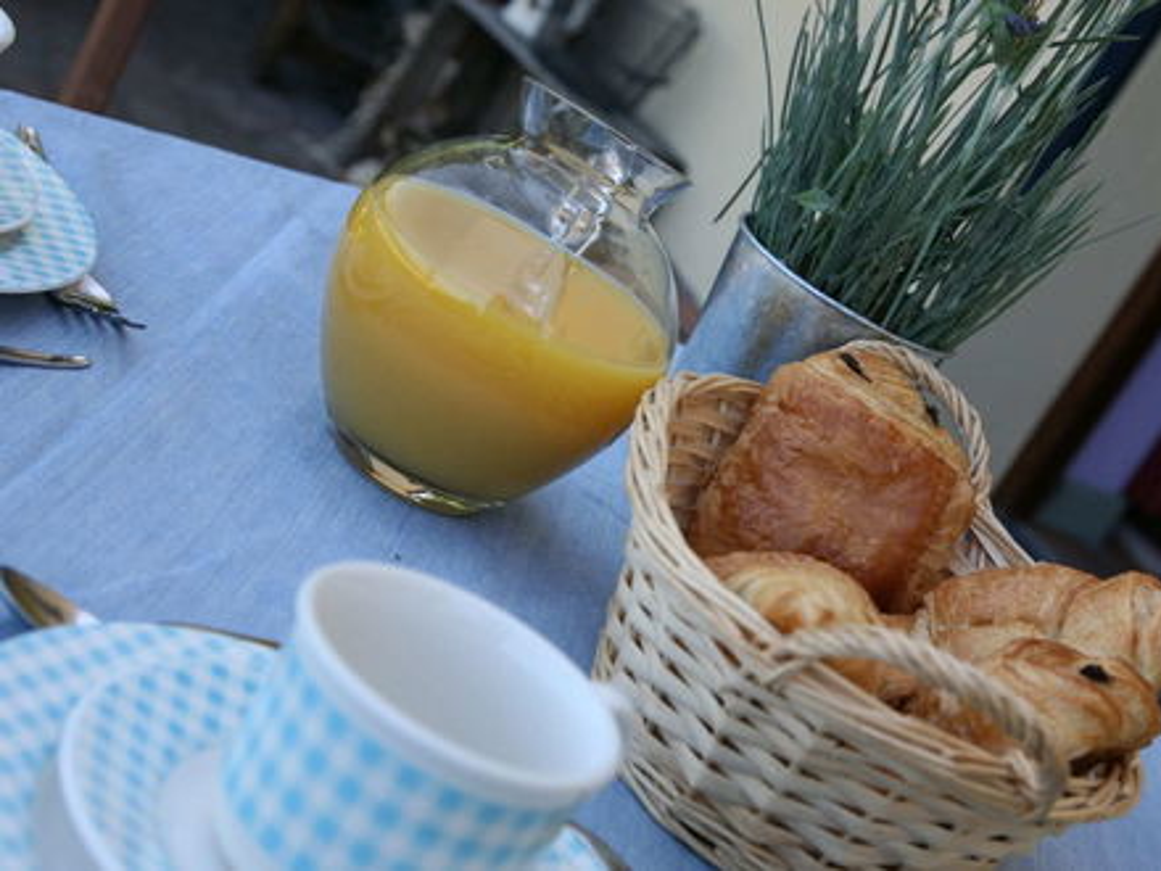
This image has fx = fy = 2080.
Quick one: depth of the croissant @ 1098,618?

74 centimeters

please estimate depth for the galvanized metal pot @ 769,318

88 centimeters

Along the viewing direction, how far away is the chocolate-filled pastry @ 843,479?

77 centimeters

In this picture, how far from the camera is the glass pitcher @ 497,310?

75 centimeters

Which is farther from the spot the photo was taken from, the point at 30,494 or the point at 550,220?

The point at 550,220

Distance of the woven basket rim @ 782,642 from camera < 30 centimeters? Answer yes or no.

No

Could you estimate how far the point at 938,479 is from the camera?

78 centimeters

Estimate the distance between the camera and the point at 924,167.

88 centimeters

